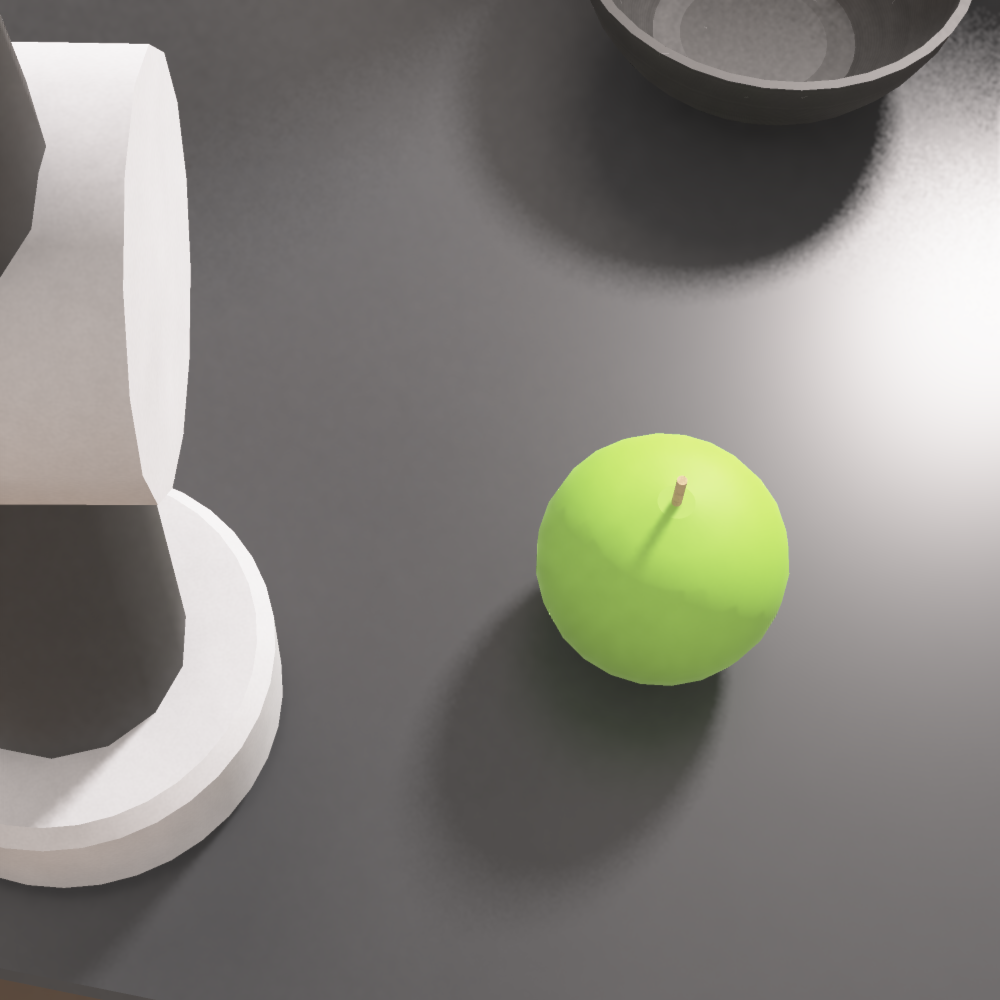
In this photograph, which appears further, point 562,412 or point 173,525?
point 562,412

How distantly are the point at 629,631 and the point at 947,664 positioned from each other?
0.10m

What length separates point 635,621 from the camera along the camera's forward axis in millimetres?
414

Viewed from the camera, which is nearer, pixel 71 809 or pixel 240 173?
pixel 71 809

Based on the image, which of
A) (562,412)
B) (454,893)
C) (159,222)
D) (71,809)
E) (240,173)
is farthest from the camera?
(240,173)

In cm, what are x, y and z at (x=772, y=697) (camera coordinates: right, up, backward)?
(7.0, -5.1, -45.5)

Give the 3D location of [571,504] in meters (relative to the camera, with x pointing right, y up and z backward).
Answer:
(0.017, -0.001, -0.425)

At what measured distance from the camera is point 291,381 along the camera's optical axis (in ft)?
1.63

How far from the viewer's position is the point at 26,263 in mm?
256

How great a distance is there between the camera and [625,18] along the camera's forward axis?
50.7 centimetres

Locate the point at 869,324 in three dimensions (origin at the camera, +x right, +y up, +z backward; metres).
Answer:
(0.107, 0.051, -0.514)

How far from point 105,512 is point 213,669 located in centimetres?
9.0

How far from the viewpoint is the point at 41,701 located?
0.38m

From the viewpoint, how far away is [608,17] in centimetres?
51.2

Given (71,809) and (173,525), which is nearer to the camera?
(71,809)

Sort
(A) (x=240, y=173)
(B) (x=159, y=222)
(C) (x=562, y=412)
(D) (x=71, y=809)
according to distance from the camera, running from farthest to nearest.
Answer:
(A) (x=240, y=173) → (C) (x=562, y=412) → (D) (x=71, y=809) → (B) (x=159, y=222)

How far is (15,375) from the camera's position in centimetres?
26.0

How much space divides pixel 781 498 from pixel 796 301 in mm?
67

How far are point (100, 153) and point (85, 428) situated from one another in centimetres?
4.1

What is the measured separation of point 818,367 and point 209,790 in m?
0.21

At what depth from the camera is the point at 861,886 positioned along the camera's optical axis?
431 millimetres

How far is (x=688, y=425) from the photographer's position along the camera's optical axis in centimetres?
49.4

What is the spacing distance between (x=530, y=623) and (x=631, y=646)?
0.05 metres
